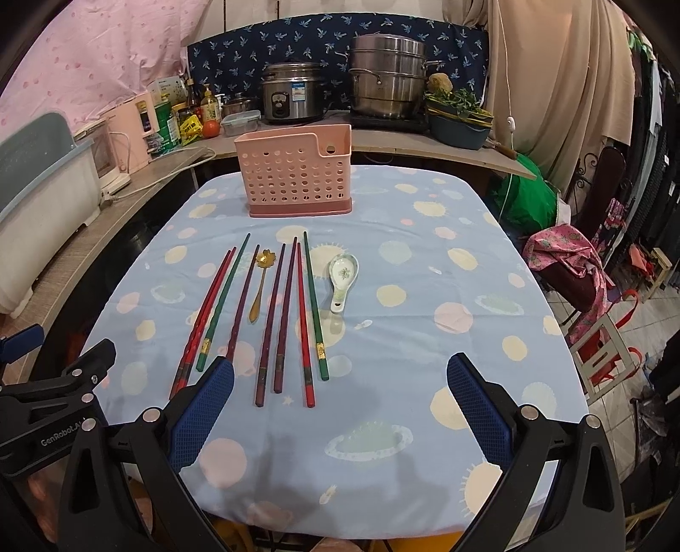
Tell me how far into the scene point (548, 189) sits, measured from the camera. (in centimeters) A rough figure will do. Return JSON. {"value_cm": 80}
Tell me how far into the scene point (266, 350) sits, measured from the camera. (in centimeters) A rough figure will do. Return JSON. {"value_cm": 26}
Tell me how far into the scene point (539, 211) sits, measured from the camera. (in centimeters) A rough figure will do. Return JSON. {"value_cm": 78}
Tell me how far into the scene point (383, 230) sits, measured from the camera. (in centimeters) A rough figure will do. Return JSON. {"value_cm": 40}
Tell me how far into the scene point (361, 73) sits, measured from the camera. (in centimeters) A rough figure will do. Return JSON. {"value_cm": 67}
